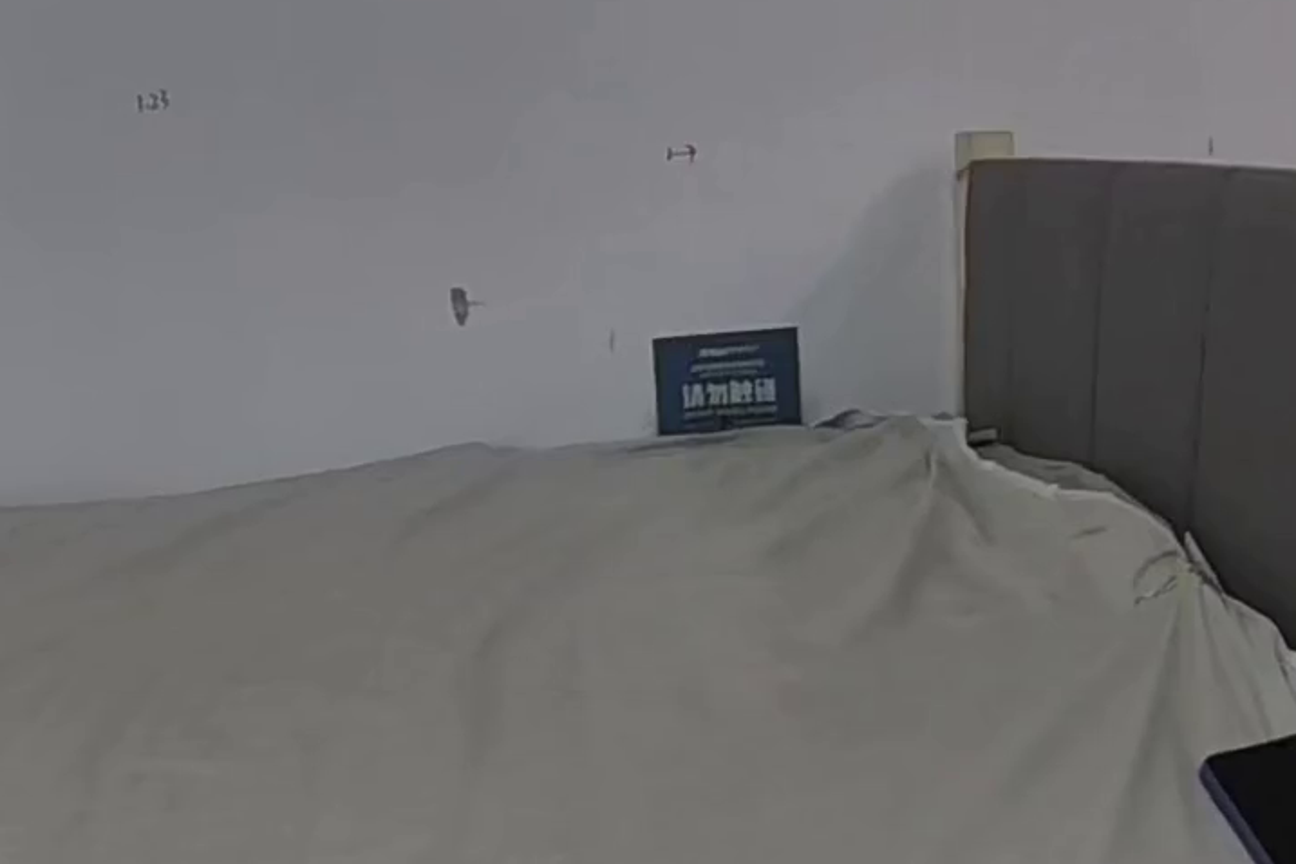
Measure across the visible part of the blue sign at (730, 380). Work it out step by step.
Actual size: about 17.3 cm
Edge pixels: (657, 387), (798, 375)
Size in the image = sqrt((798 - 657)^2 + (387 - 375)^2) = 142 px
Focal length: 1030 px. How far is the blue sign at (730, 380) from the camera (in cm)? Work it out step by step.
Distance from the camera = focal length * actual size / size in the image = 1030 * 17.3 / 142 = 125.5 cm
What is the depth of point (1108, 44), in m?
1.081
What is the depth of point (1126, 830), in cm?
41.7
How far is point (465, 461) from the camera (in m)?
1.142
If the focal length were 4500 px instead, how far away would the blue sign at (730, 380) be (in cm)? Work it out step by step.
Distance from the camera = focal length * actual size / size in the image = 4500 * 17.3 / 142 = 548.2 cm
